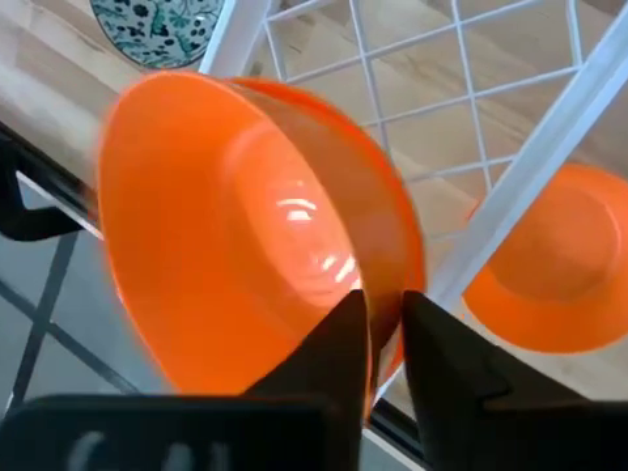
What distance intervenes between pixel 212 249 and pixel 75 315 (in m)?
1.973

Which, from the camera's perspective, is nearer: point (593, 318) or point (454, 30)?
point (593, 318)

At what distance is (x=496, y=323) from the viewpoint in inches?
10.18

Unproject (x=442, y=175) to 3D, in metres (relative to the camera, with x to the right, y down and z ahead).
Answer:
(0.090, -0.042, 0.289)

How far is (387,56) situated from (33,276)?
2.039 metres

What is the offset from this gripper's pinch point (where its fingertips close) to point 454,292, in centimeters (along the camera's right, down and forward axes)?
(3.4, 0.2, 5.1)

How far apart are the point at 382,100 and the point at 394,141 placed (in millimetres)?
30

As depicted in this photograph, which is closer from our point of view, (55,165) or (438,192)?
(438,192)

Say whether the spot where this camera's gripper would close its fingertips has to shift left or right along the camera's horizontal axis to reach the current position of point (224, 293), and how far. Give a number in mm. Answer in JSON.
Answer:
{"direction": "left", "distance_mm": 53}

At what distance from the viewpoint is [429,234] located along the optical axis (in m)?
0.307

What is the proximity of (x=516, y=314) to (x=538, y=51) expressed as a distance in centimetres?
16.9

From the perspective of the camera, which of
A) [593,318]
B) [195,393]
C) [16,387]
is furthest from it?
[16,387]

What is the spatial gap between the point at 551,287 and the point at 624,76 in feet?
0.631

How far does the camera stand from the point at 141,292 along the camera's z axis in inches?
5.97

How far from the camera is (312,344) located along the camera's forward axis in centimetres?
7.3

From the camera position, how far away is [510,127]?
0.269 metres

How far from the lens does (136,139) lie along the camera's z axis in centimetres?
13.4

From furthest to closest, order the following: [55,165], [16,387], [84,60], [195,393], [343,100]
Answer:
1. [16,387]
2. [55,165]
3. [84,60]
4. [343,100]
5. [195,393]

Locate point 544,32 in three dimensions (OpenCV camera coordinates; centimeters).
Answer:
(14.3, -12.6, 25.0)

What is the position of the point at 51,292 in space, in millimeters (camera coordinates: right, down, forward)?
(-1094, 239, 1867)

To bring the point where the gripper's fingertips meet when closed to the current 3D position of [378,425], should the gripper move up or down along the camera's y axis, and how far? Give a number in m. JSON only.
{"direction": "down", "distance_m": 0.140}

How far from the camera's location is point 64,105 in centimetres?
41.2

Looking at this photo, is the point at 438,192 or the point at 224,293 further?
the point at 438,192

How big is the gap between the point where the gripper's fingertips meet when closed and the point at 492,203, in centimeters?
6.6

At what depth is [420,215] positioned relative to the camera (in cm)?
30.6

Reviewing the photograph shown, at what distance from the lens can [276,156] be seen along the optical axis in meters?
0.141

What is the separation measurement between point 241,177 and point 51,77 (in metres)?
0.358
